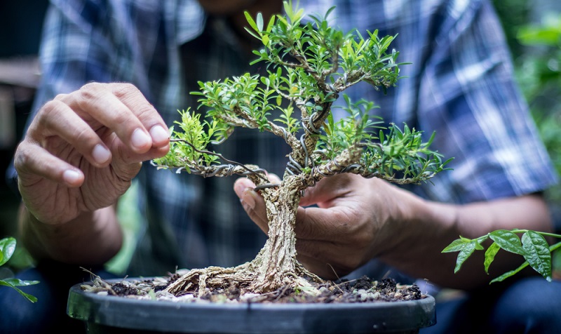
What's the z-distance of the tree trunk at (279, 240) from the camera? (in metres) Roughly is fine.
The camera is 0.50 metres from the tree trunk at (279, 240).

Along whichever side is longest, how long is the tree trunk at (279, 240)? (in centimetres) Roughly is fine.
It's about 8 centimetres long.

